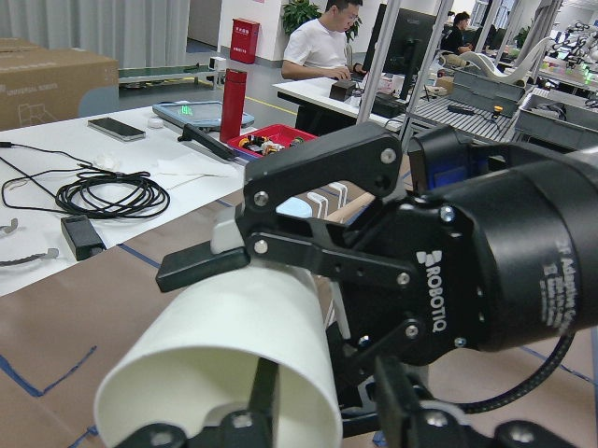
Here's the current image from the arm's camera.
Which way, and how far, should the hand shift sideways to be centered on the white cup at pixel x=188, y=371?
left 60 mm

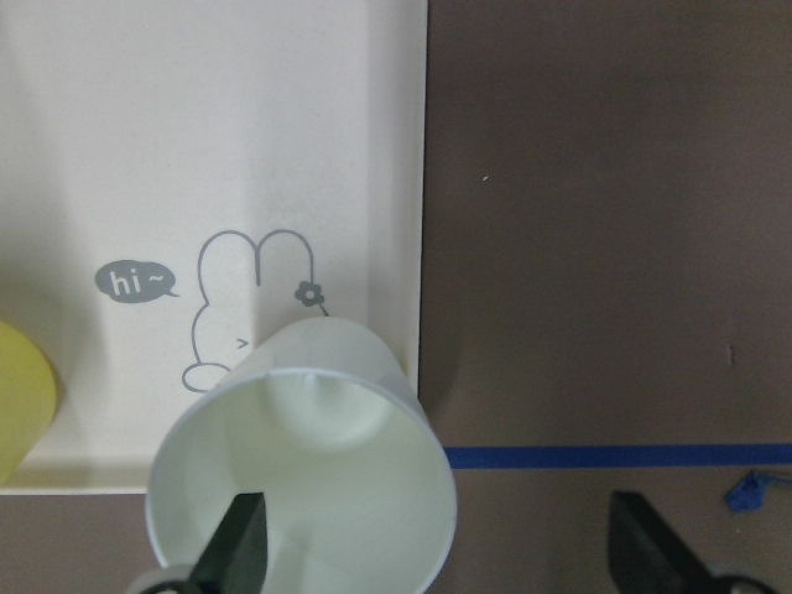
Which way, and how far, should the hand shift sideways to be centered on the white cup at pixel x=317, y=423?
left 45 mm

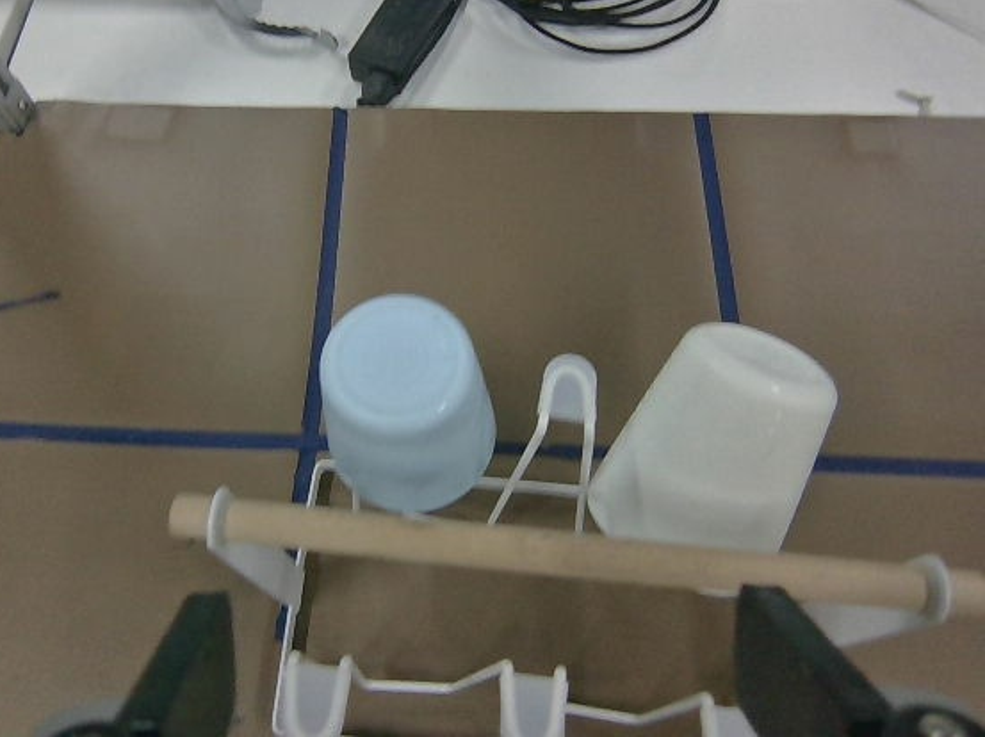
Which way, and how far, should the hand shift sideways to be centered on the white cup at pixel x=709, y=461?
right 95 mm

